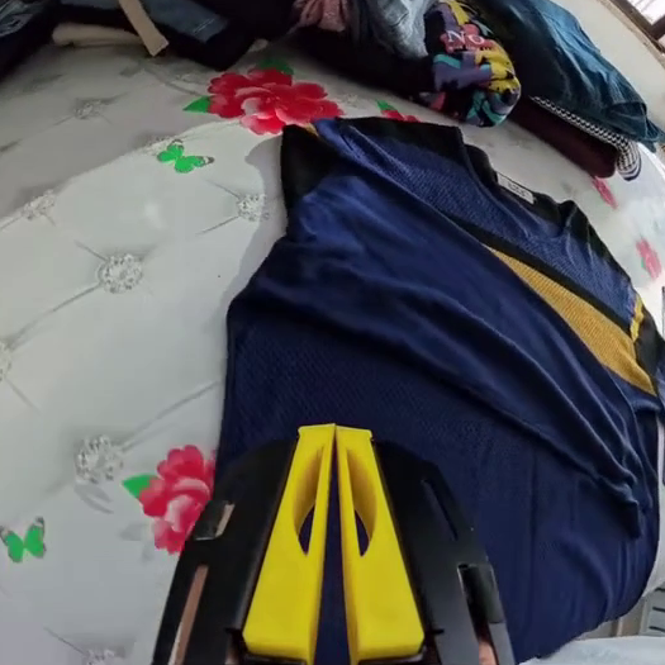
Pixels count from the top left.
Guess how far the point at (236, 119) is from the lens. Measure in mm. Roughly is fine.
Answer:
348
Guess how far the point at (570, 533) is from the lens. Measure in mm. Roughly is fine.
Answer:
272
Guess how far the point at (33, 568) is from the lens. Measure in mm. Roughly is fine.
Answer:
149
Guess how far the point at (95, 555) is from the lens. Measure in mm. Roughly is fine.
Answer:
169
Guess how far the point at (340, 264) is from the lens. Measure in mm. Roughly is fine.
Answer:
285
